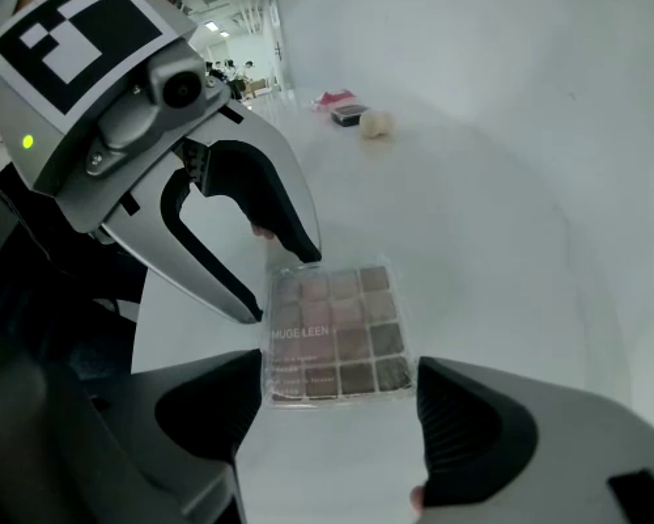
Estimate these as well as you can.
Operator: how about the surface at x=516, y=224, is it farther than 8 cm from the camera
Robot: Yes.
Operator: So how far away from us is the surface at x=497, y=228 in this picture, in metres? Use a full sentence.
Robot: From where the picture was taken, the surface at x=497, y=228 is about 0.150 m away.
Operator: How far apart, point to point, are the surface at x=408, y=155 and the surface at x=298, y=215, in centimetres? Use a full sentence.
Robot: The distance of the surface at x=408, y=155 from the surface at x=298, y=215 is about 20.1 cm.
